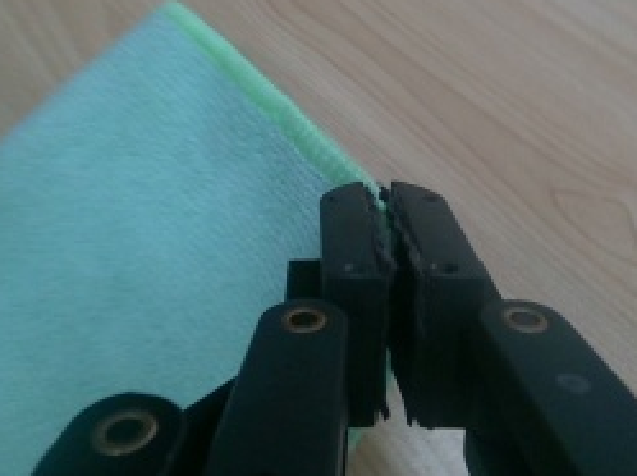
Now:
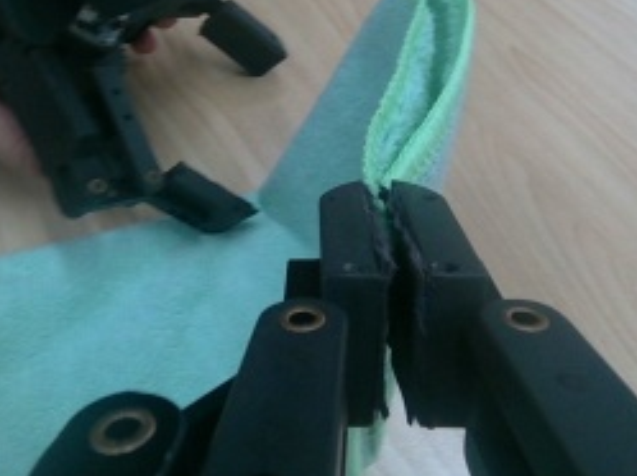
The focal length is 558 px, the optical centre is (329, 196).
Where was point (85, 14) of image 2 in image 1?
out of view
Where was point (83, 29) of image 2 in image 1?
out of view
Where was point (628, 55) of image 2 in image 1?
out of view
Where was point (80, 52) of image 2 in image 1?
out of view
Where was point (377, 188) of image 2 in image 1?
moved
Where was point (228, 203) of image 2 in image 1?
moved
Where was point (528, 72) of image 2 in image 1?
out of view
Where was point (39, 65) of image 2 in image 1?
out of view
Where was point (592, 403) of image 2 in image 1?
on the gripper
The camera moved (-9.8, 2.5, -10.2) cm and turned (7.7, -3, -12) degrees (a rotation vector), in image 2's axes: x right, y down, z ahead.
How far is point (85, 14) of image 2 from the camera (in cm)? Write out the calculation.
Same point in image 1: out of view, so can't triangulate
Depth ~ 19.2 cm
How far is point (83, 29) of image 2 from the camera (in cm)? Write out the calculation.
Same point in image 1: out of view, so can't triangulate
Depth ~ 19.3 cm
